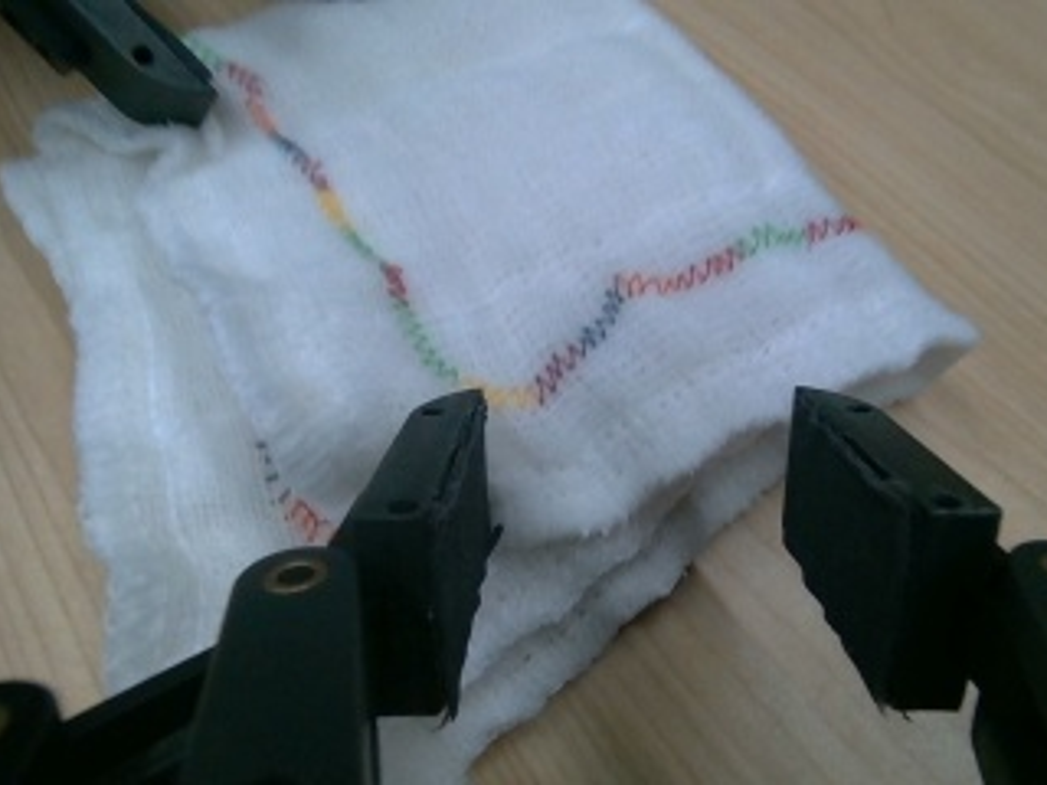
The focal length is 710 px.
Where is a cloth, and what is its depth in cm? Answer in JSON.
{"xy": [541, 197], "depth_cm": 12.1}
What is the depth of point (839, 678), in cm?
11.8
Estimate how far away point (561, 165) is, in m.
0.130
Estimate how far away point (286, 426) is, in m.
0.091
